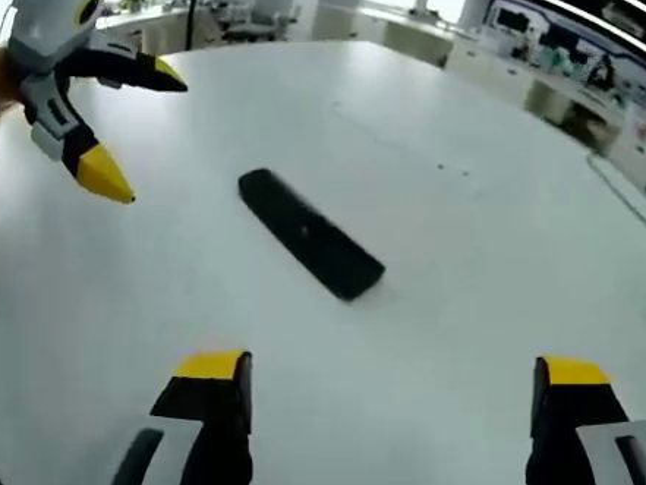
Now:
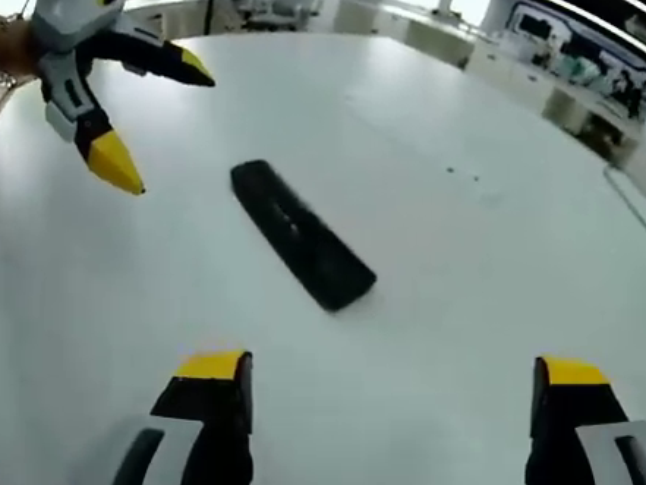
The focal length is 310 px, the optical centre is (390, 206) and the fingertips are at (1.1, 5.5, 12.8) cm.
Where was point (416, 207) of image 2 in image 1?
[412, 203]
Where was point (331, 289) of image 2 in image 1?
[342, 281]
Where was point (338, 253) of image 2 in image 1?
[347, 249]
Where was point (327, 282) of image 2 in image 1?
[337, 275]
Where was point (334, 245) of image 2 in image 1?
[343, 242]
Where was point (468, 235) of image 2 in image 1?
[462, 227]
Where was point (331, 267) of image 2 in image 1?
[341, 262]
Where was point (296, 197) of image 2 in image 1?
[303, 201]
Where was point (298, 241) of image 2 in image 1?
[307, 240]
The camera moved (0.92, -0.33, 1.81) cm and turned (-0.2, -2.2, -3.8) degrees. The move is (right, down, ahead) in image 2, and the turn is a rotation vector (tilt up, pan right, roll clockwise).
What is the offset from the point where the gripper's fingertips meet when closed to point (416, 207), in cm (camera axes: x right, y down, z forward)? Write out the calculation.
Same point in image 1: (412, 203)
Lens distortion: small
Without the rotation = (412, 203) rotated by (0.2, 2.2, 3.8) degrees = (424, 204)
Shift in x = 424 - 416 = 8 px, too small to triangulate
Depth ≈ 28.7 cm
Right of the camera = (x - centre x) · depth / focal length = (416 - 390) · 28.7 / 310 = 2.4 cm
Down from the camera = (y - centre y) · depth / focal length = (207 - 206) · 28.7 / 310 = 0.1 cm
From the fingertips = (right, down, depth) - fingertips = (2.4, 0.1, 28.7) - (1.1, 5.5, 12.8) = (1.3, -5.4, 15.9) cm
Is that point where the fingertips would close? no
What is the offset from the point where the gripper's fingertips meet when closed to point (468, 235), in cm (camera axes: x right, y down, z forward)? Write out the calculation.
Same point in image 1: (462, 227)
Lens distortion: small
Without the rotation = (462, 227) rotated by (0.2, 2.2, 3.8) degrees = (473, 231)
Shift in x = 473 - 468 = 5 px, too small to triangulate
Depth ≈ 27.8 cm
Right of the camera = (x - centre x) · depth / focal length = (468 - 390) · 27.8 / 310 = 7.0 cm
Down from the camera = (y - centre y) · depth / focal length = (235 - 206) · 27.8 / 310 = 2.6 cm
From the fingertips = (right, down, depth) - fingertips = (7.0, 2.6, 27.8) - (1.1, 5.5, 12.8) = (5.9, -2.9, 15.0) cm
Is that point where the fingertips would close? no
